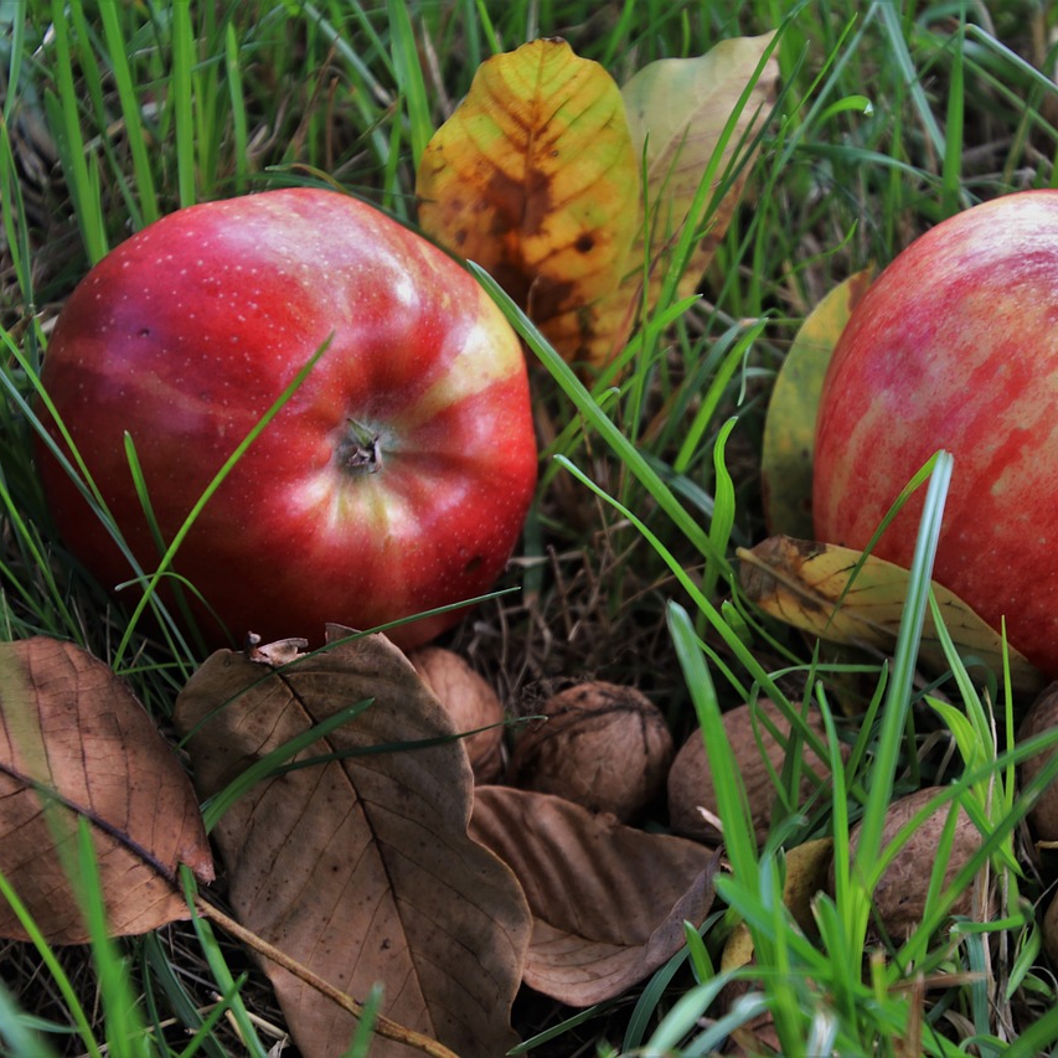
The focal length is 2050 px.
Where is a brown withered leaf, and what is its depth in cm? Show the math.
Location: (360, 846)
Opposite edges: (258, 657), (470, 1052)
Span in pixels = sqrt((470 - 258)^2 + (1052 - 657)^2) = 448 px
Real span ≈ 6.6 cm
Depth = focal length * real span / span in pixels = 2050 * 6.6 / 448 = 30.2 cm
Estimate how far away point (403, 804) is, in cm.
30.7
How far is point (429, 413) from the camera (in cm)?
33.3
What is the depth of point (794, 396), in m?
0.364
